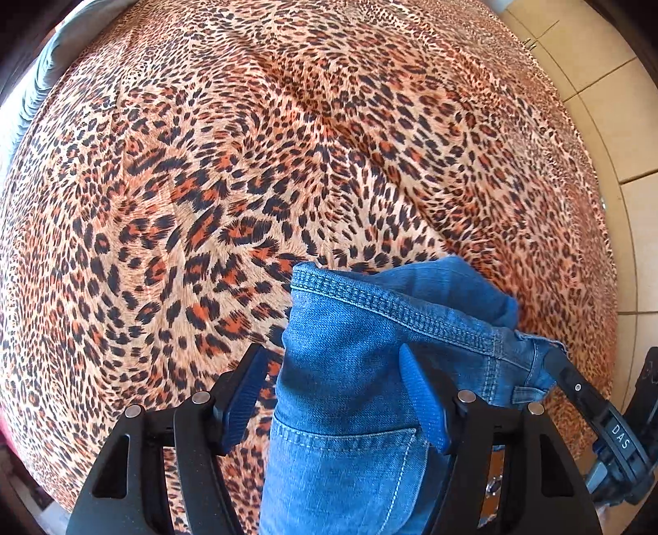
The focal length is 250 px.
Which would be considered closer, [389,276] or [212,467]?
[212,467]

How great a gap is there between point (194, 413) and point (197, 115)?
0.20 m

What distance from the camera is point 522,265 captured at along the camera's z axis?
7.26 inches

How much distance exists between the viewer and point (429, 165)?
0.573ft

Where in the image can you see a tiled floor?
[617, 103]

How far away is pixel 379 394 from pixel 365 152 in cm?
15.7

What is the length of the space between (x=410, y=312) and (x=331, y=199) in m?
0.09

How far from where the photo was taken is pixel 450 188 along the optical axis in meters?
0.18

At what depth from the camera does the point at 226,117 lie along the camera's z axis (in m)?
0.15

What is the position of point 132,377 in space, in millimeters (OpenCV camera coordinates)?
(-126, 61, 114)

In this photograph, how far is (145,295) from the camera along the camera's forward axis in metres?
0.12

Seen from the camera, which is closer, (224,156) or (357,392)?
(357,392)

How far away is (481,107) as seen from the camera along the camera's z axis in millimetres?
199

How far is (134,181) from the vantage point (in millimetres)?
128

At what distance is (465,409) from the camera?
0.211 feet

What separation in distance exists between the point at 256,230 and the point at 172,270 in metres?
0.06

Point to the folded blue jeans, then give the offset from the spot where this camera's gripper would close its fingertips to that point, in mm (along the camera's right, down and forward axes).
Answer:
(370,370), offset (17, 5, -24)

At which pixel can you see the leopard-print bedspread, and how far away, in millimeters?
[287, 164], 154 millimeters

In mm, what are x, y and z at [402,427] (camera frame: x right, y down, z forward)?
(33, 69, 102)

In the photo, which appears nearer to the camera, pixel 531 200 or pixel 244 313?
pixel 244 313
